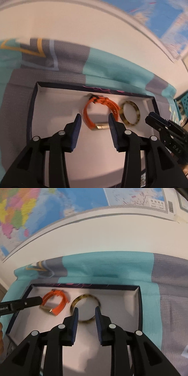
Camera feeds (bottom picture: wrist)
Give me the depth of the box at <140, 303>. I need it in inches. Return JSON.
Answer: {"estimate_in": 4.8}
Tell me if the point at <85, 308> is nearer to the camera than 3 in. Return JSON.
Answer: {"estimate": false}
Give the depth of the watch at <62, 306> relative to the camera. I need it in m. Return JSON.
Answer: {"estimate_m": 0.173}
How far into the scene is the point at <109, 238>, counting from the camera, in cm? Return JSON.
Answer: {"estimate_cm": 19.0}
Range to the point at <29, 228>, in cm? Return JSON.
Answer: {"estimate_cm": 19.5}
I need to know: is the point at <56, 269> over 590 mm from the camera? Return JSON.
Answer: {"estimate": false}
